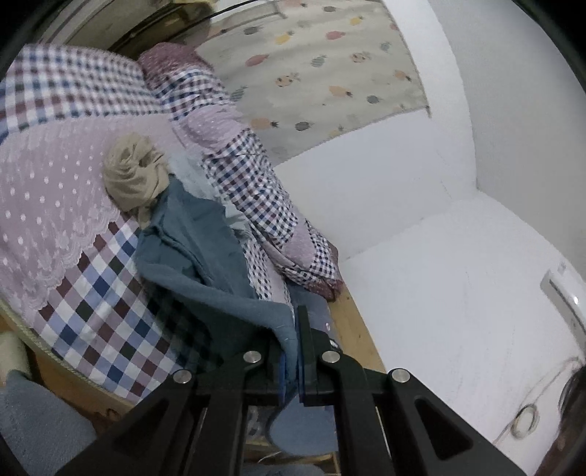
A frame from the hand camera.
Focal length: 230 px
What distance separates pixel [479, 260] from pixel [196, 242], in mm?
About 1981 mm.
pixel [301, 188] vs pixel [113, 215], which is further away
Pixel [301, 188].
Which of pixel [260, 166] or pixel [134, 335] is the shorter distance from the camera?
Pixel [134, 335].
